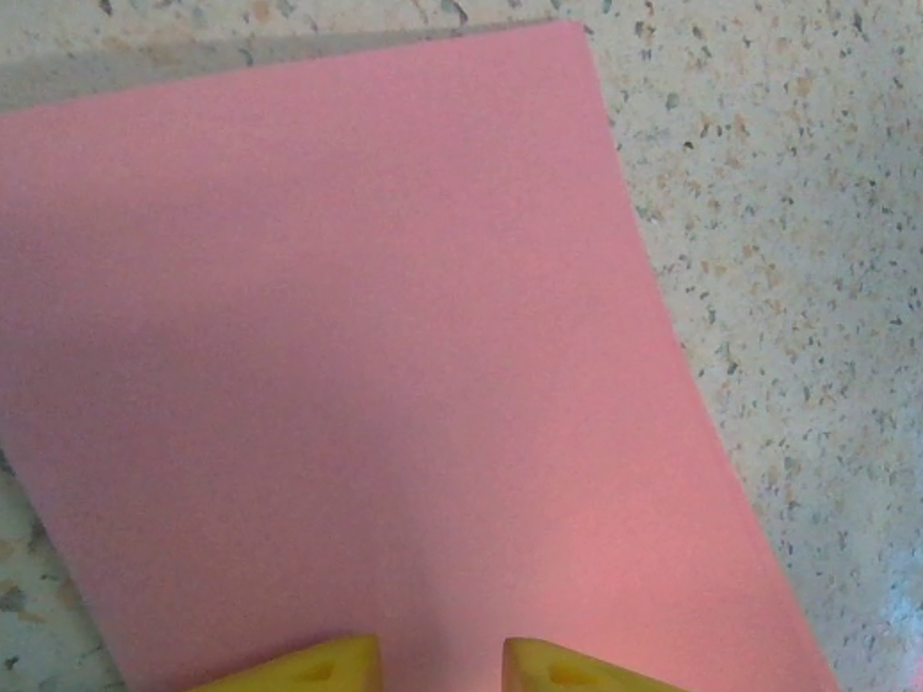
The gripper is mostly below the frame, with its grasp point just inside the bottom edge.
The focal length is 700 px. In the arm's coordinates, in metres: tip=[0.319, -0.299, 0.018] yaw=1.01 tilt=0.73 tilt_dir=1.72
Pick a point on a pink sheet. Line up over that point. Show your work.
Pink sheet: pixel (313, 340)
Where the gripper would land: (416, 661)
Error right in the image ≈ -0.016 m
Error up in the image ≈ 0.044 m
Image right, in the arm's axes = (cos(yaw), sin(yaw)) = (cos(1.01), sin(1.01)) = (0.532, 0.847)
Image up, in the arm's axes = (-sin(yaw), cos(yaw)) = (-0.847, 0.532)
Move = error right · image right + error up · image up = -0.016 · (0.532, 0.847) + 0.044 · (-0.847, 0.532) = (-0.046, 0.010) m
New position = tip + move = (0.319, -0.299) + (-0.046, 0.010) = (0.273, -0.289) m
Length of the move = √((-0.046)² + 0.010²) = 0.047 m
Lined up to begin with (within 0.02 m)? 0.047 ≥ 0.02, so no
